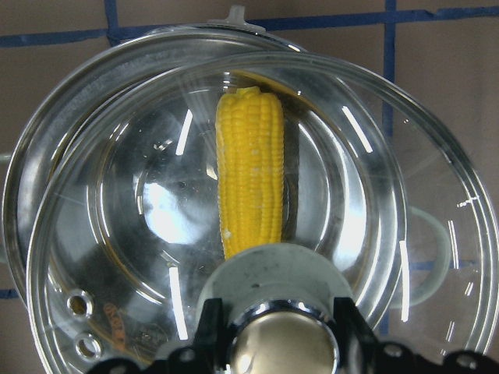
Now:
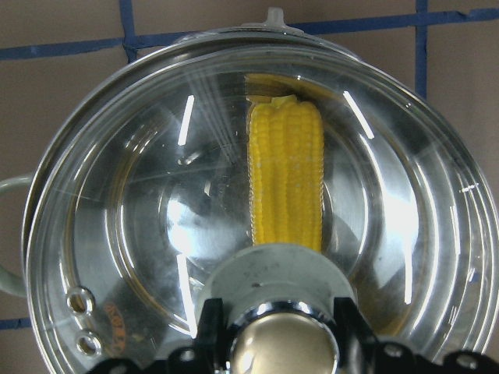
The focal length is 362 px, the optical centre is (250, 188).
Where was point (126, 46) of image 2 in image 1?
[110, 37]
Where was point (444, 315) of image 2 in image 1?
[383, 291]
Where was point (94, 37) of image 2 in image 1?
[80, 28]
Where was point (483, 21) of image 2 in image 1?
[449, 20]
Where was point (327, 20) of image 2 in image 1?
[299, 16]
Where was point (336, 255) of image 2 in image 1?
[300, 240]
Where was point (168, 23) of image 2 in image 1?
[150, 16]
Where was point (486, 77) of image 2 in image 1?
[451, 74]
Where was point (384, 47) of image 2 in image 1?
[354, 43]
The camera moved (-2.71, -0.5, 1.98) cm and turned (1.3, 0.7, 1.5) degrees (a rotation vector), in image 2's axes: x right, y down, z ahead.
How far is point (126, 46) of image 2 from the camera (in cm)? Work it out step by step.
In image 1: (110, 37)
Lens distortion: small
Corrected for the turn = (110, 37) rotated by (-1.3, -0.7, -1.5) degrees = (102, 50)
Shift in x = 102 - 126 = -24 px
Pixels from centre = 102 - 250 = -148 px
Depth = (focal length * move right - pixels from centre * move ahead) / shift = (362 * (-2.71) - (-148) * 1.98) / (-24) = (-981.02 - (-293.04)) / (-24) = -687.98 / (-24) = 28.7 cm
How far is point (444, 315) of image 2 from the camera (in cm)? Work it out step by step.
In image 1: (383, 291)
Lens distortion: small
Corrected for the turn = (383, 291) rotated by (-1.3, -0.7, -1.5) degrees = (382, 296)
Shift in x = 382 - 444 = -62 px
Pixels from centre = 382 - 250 = 132 px
Depth = (focal length * move right - pixels from centre * move ahead) / shift = (362 * (-2.71) - 132 * 1.98) / (-62) = (-981.02 - 261.36) / (-62) = -1242.38 / (-62) = 20.0 cm
